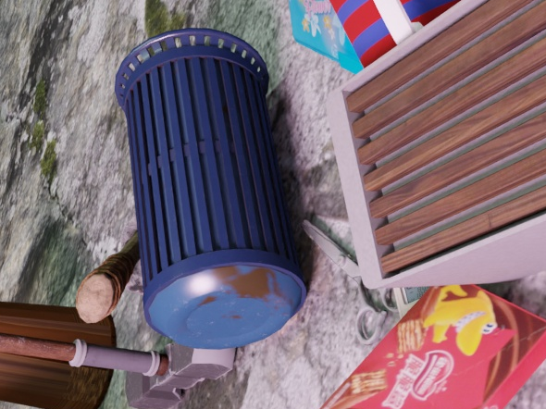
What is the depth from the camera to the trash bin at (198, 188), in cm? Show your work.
Edges: (186, 28), (231, 348)
Actual size across the line of sight ≈ 27.4 cm
Size in pixels = √((231 − 186)² + (348 − 28)²) = 323 px
Focal length ≈ 850 px
Distance from the camera = focal length × actual size / size in pixels = 850 × 27.4 / 323 = 72.1 cm
